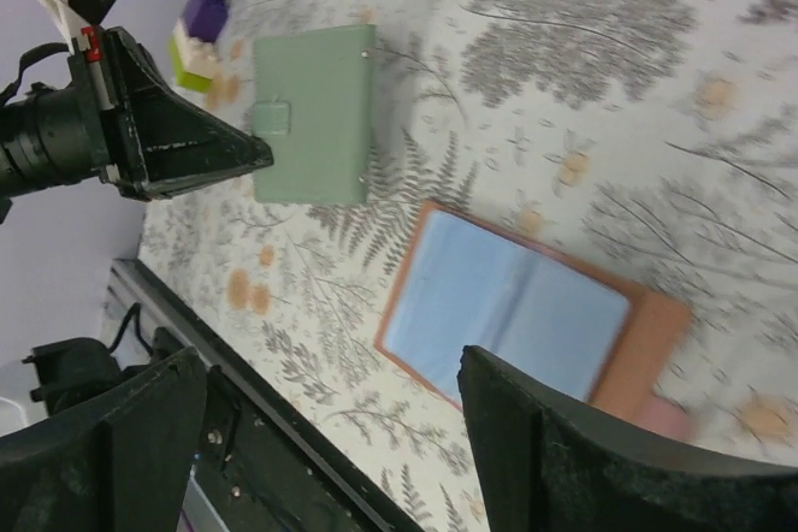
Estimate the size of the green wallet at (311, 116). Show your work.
True span ≈ 10.3 cm
Opposite edges: (308, 202), (315, 30)
Span in pixels = √((315 - 308)² + (202 - 30)²) = 172 px
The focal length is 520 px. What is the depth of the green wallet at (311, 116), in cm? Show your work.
Depth = focal length × true span / span in pixels = 520 × 10.3 / 172 = 31.1 cm
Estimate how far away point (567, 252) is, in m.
0.26
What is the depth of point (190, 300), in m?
0.57
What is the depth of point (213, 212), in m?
0.54
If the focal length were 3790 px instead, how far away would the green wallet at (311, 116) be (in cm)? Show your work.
Depth = focal length × true span / span in pixels = 3790 × 10.3 / 172 = 227.0 cm
